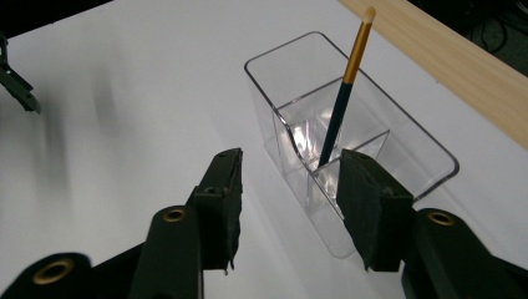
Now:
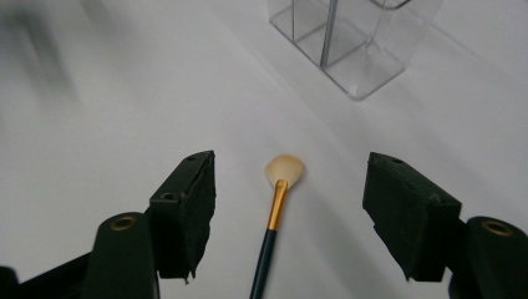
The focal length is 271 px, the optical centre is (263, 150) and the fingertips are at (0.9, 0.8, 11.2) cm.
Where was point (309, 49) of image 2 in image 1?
[296, 188]
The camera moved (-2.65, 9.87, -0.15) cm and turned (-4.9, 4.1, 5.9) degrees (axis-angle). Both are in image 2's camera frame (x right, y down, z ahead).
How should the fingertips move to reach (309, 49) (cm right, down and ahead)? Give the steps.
Match in image 1: (296, 188)
Lens distortion: small
With the camera's turn undone = (296, 188) rotated by (4.9, -4.1, -5.9) degrees = (279, 162)
Disparity in y = 162 − 49 = 113 px
Pixels from centre = 162 − 150 = 12 px
Depth = (focal length × move down − pixels from centre × move ahead) ÷ disparity = (271 × 9.87 − 12 × (-0.15)) ÷ 113 = (2674.77 − (-1.8)) ÷ 113 = 2676.57 ÷ 113 = 23.7 cm
Right of the camera = (x − centre x) × depth ÷ focal length = (309 − 263) × 23.7 ÷ 271 = 4.0 cm
Down from the camera = (y − centre y) × depth ÷ focal length = (49 − 150) × 23.7 ÷ 271 = -8.8 cm
Offset = (right, down, depth) − fingertips = (4.0, -8.8, 23.7) − (0.9, 0.8, 11.2) = (3.1, -9.6, 12.5) cm
Would closing now pinch that exact spot? no
